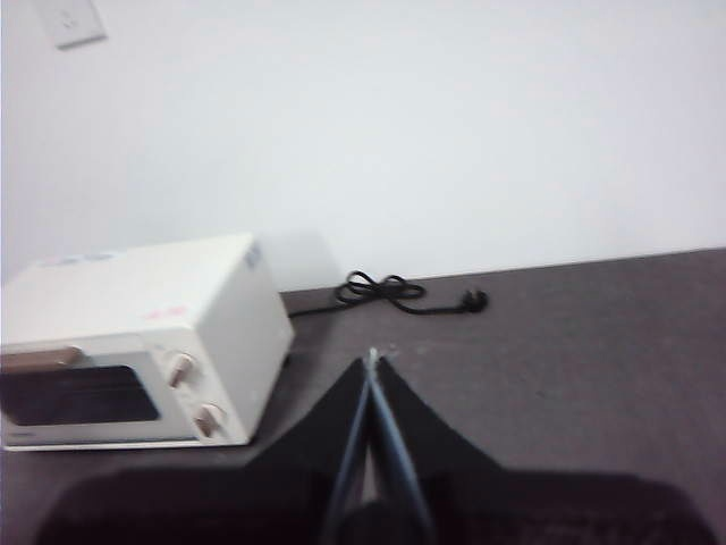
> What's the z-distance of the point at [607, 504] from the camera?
5.4 cm
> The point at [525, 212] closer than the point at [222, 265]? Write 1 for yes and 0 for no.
0
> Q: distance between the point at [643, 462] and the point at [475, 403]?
18.3 cm
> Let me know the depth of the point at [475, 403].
61.9 cm
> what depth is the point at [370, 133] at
75.9 cm
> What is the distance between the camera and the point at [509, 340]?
70.3 cm
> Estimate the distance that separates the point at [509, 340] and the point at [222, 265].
39.3 cm
